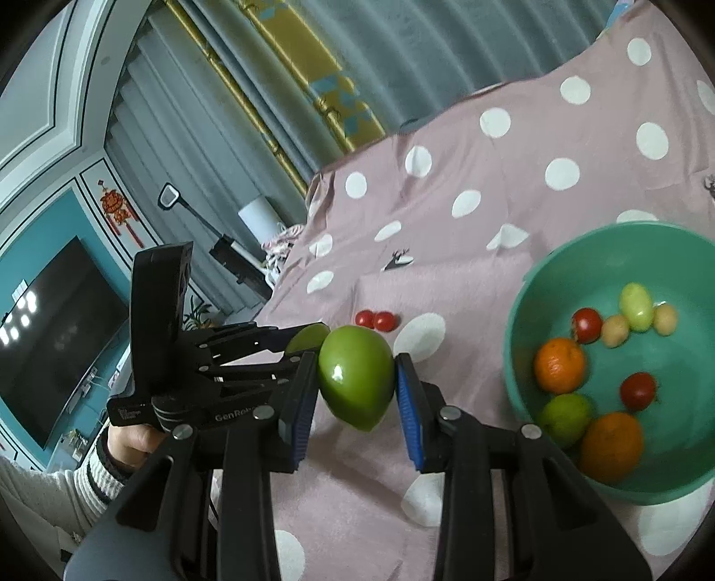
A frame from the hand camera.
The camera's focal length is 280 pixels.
closer to camera (the spot at pixel (220, 310) vs the spot at pixel (553, 288)) ... the spot at pixel (553, 288)
the spot at pixel (516, 445) camera depth ... 2.4 inches
farther one between the spot at pixel (367, 490) and the spot at pixel (363, 163) ... the spot at pixel (363, 163)
proximity winner the spot at pixel (481, 111) vs the spot at pixel (142, 162) ... the spot at pixel (481, 111)
point-to-point distance the spot at pixel (516, 445)–the spot at pixel (220, 310) ... 111.5 inches
